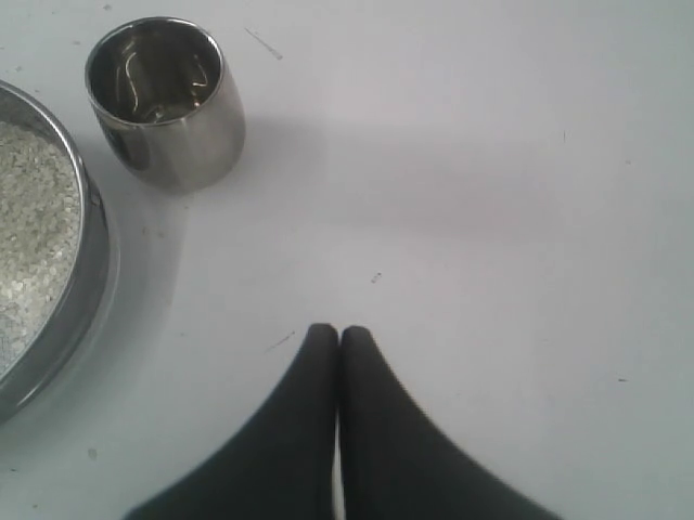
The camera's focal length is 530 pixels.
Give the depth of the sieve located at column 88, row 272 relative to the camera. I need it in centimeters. About 29.2 cm from the camera.
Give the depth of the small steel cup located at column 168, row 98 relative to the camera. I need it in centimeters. About 34.7 cm from the camera.
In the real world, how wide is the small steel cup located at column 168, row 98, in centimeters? My estimate is 7.5 cm.
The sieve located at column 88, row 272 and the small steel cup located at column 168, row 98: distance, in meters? Looks like 0.125 m.
